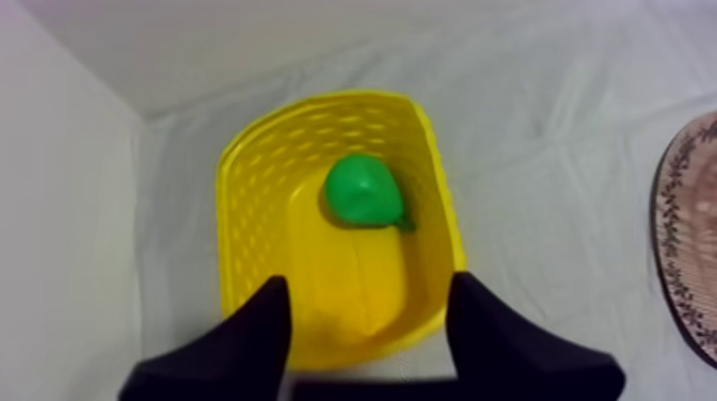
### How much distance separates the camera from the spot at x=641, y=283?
34.5 cm.

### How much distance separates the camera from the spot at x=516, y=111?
44.8 cm.

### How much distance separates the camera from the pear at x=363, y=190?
39.8 cm.

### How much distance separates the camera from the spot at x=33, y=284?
32.2 cm.

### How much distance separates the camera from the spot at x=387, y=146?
42.6 cm.

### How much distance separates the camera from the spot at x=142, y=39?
45.0 cm.

